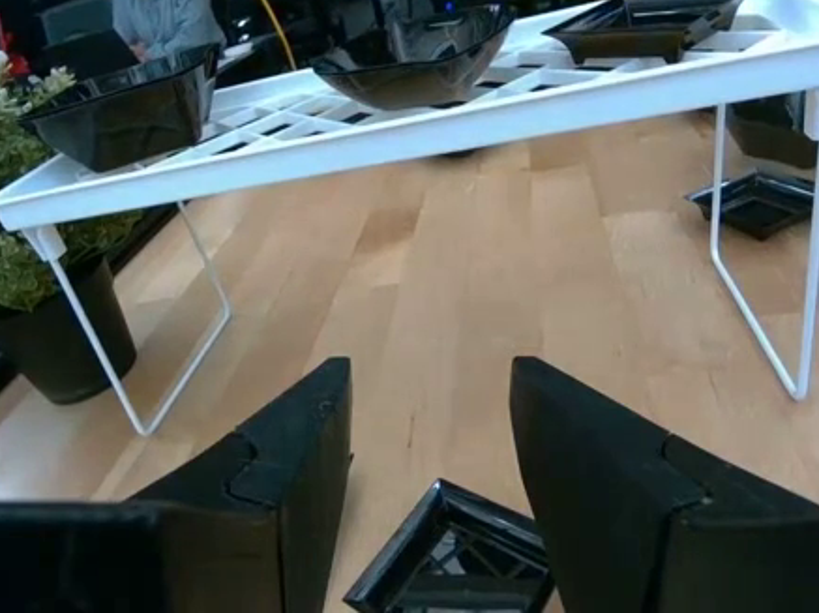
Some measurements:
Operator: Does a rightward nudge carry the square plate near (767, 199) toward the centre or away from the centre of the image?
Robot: Away from the centre
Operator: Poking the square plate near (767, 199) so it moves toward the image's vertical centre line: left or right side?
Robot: Right
